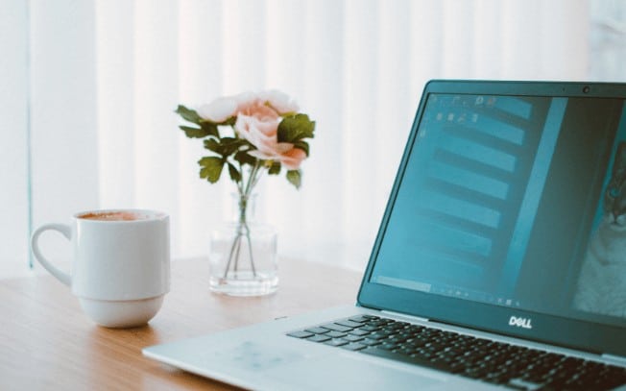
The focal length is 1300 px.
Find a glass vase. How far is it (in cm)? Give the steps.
Location: (243, 254)
Edges: (243, 295), (244, 195)
Span in pixels = sqrt((244 - 243)**2 + (295 - 195)**2) = 100 px
True span ~ 9.7 cm
Depth = focal length * true span / span in pixels = 1300 * 9.7 / 100 = 126.1 cm
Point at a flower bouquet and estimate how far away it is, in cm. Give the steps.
Location: (249, 156)
Edges: (237, 279), (252, 92)
Span in pixels = sqrt((252 - 237)**2 + (279 - 92)**2) = 188 px
True span ~ 17.7 cm
Depth = focal length * true span / span in pixels = 1300 * 17.7 / 188 = 122.4 cm
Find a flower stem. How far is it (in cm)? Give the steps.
Location: (243, 219)
Edges: (235, 277), (257, 160)
Span in pixels = sqrt((257 - 235)**2 + (277 - 160)**2) = 119 px
True span ~ 11.4 cm
Depth = focal length * true span / span in pixels = 1300 * 11.4 / 119 = 124.5 cm
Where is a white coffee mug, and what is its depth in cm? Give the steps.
Location: (115, 263)
Edges: (46, 224), (162, 301)
Span in pixels = sqrt((162 - 46)**2 + (301 - 224)**2) = 139 px
True span ~ 11.6 cm
Depth = focal length * true span / span in pixels = 1300 * 11.6 / 139 = 108.5 cm
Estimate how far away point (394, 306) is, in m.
1.10
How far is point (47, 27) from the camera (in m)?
1.57
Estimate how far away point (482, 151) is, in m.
1.10
